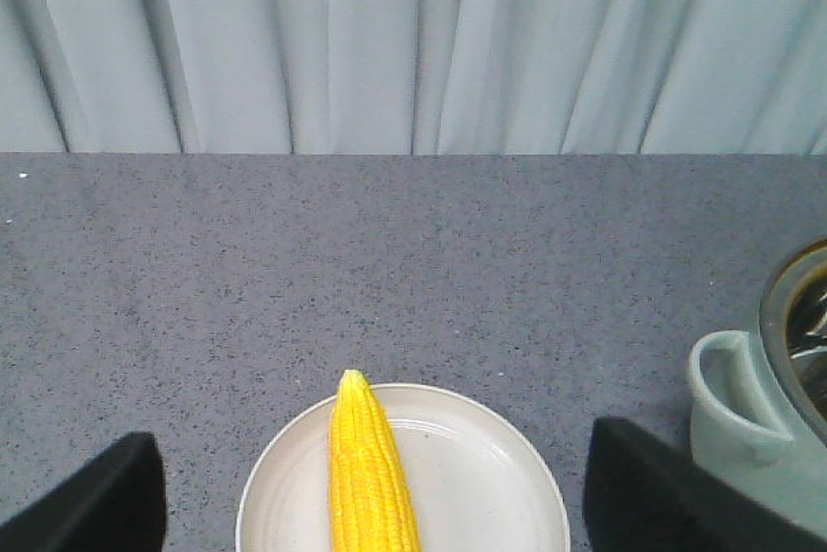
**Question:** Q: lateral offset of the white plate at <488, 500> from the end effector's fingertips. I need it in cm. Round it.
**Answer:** Right: 8 centimeters

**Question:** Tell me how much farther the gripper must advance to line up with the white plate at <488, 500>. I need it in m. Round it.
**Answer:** 0.25 meters

